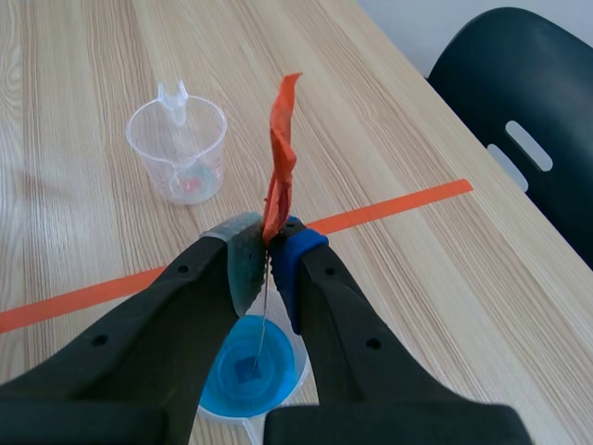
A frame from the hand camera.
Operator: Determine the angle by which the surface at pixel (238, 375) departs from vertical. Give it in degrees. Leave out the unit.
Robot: 82
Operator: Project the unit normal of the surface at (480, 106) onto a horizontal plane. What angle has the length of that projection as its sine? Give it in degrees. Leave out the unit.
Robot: 78
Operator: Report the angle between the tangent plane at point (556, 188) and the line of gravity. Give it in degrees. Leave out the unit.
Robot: 7
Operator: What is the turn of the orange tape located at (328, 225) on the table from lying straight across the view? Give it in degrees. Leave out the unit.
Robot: 21
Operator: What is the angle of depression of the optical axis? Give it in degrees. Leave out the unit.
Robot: 57
